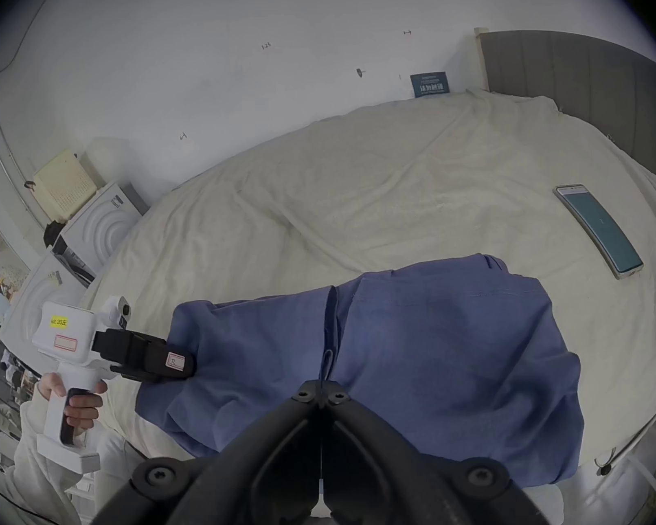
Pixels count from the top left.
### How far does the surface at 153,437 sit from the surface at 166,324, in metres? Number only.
0.176

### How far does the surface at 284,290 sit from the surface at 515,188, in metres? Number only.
0.339

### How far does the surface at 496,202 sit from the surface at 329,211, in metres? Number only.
0.236

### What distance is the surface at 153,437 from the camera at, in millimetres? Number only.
176

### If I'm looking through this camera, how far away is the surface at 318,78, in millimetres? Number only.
841

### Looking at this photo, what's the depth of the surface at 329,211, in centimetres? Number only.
34.1

